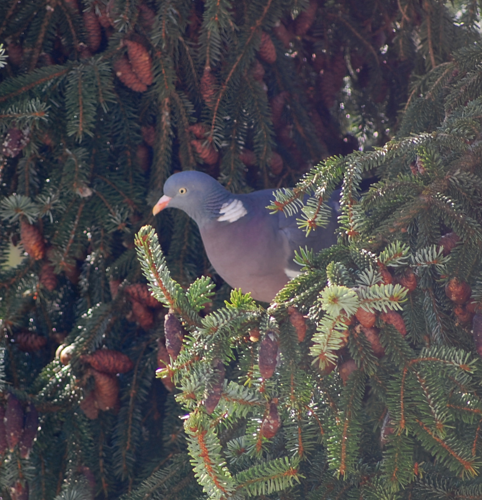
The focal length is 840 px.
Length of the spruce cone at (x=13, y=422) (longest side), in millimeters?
53 mm, roughly.
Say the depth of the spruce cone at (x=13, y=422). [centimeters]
The spruce cone at (x=13, y=422) sits about 79.6 cm away.
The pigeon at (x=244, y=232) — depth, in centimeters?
I'd estimate 94.8 cm.
